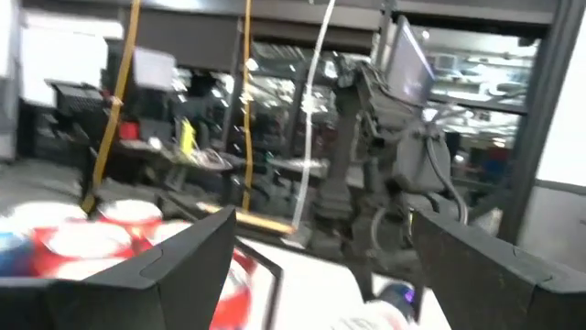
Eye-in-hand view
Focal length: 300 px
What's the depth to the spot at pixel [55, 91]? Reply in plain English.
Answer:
7 ft or so.
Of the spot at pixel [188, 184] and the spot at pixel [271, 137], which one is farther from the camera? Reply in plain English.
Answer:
The spot at pixel [271, 137] sits farther back.
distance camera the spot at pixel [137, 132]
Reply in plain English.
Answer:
Close to 8 ft.
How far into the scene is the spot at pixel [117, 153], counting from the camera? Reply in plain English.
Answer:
Estimated at 7 ft.
